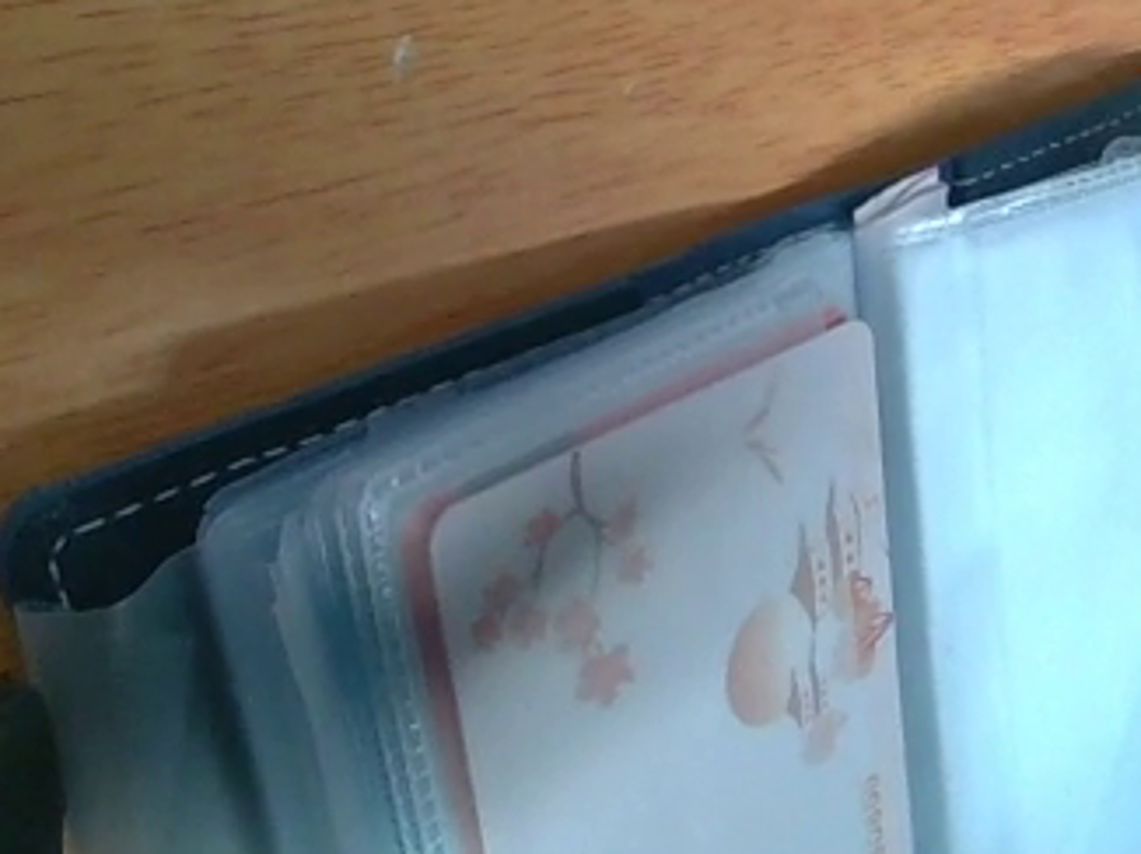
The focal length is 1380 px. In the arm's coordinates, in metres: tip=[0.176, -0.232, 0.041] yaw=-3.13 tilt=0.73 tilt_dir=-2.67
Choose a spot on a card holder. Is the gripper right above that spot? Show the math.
Card holder: pixel (1132, 369)
Spot straight below the gripper: (532, 703)
Offset right in the image ~ 0.082 m
Offset up in the image ~ 0.015 m
Image right, in the arm's axes = (cos(yaw), sin(yaw)) = (cos(-3.13), sin(-3.13)) = (-1.000, -0.012)
Image up, in the arm's axes = (-sin(yaw), cos(yaw)) = (0.012, -1.000)
Move = offset right * image right + offset up * image up = 0.082 * (-1.000, -0.012) + 0.015 * (0.012, -1.000) = (-0.082, -0.016) m
Target = tip + move = (0.176, -0.232) + (-0.082, -0.016) = (0.094, -0.248) m
Length of the move = sqrt((-0.082)**2 + (-0.016)**2) = 0.084 m
Lined up (within 0.02 m)? 0.084 >= 0.02, so no
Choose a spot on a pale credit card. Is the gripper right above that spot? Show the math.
Pale credit card: pixel (656, 607)
Spot straight below the gripper: (532, 703)
Offset right in the image ~ 0.013 m
Offset up in the image ~ 0.004 m
Image right, in the arm's axes = (cos(yaw), sin(yaw)) = (cos(-3.13), sin(-3.13)) = (-1.000, -0.012)
Image up, in the arm's axes = (-sin(yaw), cos(yaw)) = (0.012, -1.000)
Move = offset right * image right + offset up * image up = 0.013 * (-1.000, -0.012) + 0.004 * (0.012, -1.000) = (-0.013, -0.004) m
Target = tip + move = (0.176, -0.232) + (-0.013, -0.004) = (0.163, -0.236) m
Length of the move = sqrt((-0.013)**2 + (-0.004)**2) = 0.014 m
Lined up (within 0.02 m)? 0.014 < 0.02, so yes
